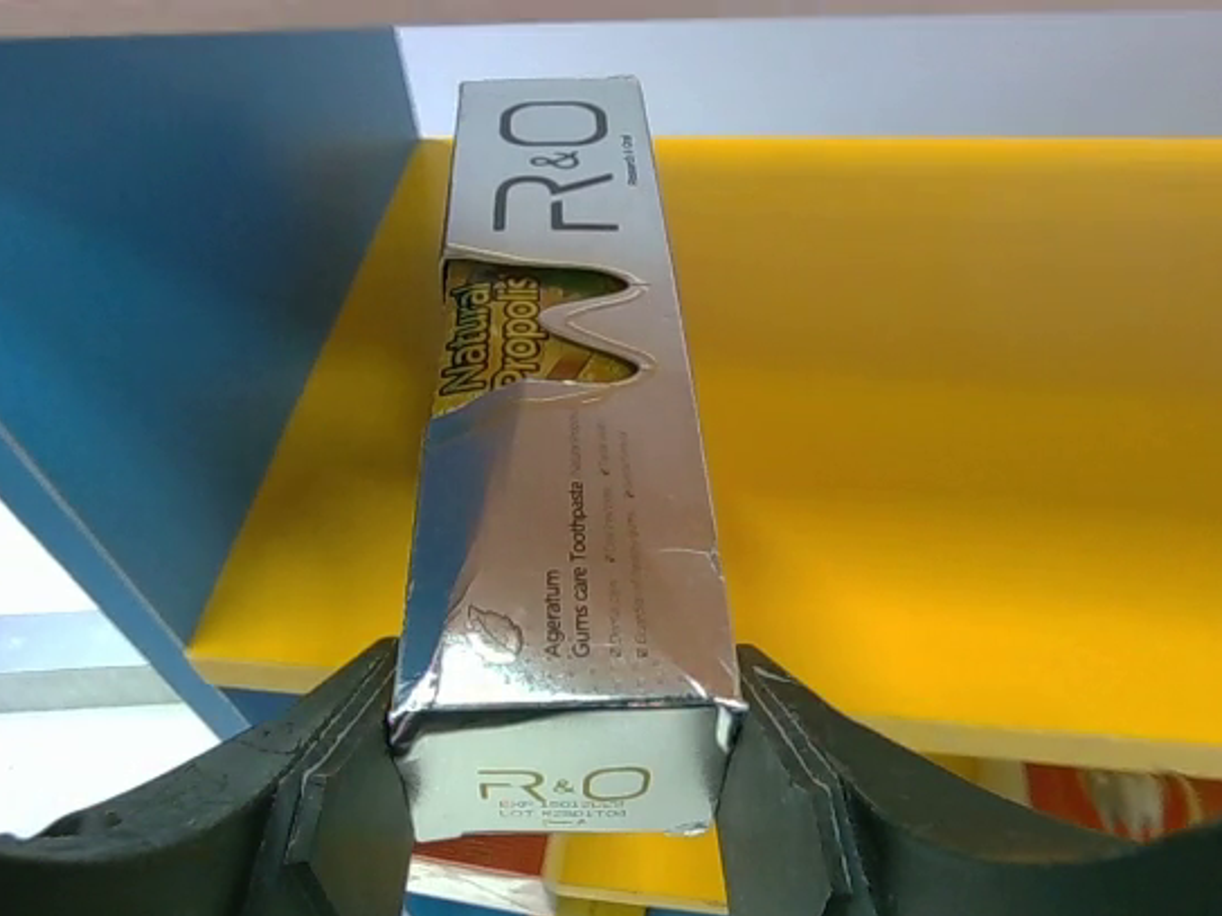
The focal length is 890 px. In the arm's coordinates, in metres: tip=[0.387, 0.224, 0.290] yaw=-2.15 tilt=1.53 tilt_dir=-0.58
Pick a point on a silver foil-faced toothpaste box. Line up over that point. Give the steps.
Silver foil-faced toothpaste box: at (565, 692)
Spot straight below the gripper: (551, 648)
Offset right in the image ≈ 0.004 m
Offset up in the image ≈ -0.023 m
Image right, in the arm's axes = (cos(yaw), sin(yaw)) = (cos(-2.15), sin(-2.15)) = (-0.547, -0.837)
Image up, in the arm's axes = (-sin(yaw), cos(yaw)) = (0.837, -0.547)
Move = offset right × image right + offset up × image up = 0.004 × (-0.547, -0.837) + (-0.023) × (0.837, -0.547) = (-0.021, 0.009) m
Target = tip + move = (0.387, 0.224) + (-0.021, 0.009) = (0.366, 0.233) m
Length of the move = √((-0.021)² + 0.009²) = 0.023 m
Lined up already (within 0.02 m)? 0.023 ≥ 0.02, so no
